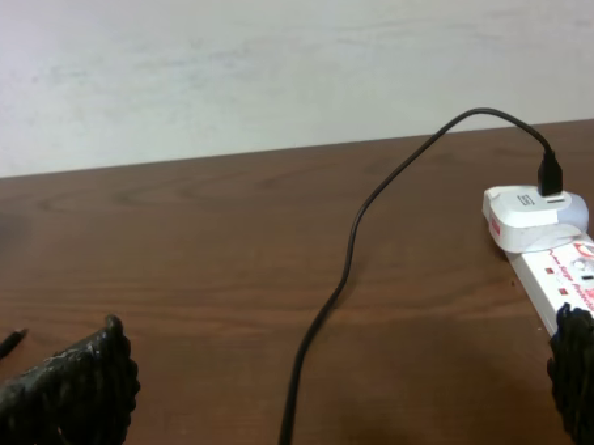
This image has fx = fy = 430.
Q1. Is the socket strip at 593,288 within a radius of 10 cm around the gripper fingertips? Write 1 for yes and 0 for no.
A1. 0

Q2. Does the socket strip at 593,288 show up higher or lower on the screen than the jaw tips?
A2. higher

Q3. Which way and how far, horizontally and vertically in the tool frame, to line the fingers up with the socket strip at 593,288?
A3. right: 17.4 cm; down: 9.6 cm

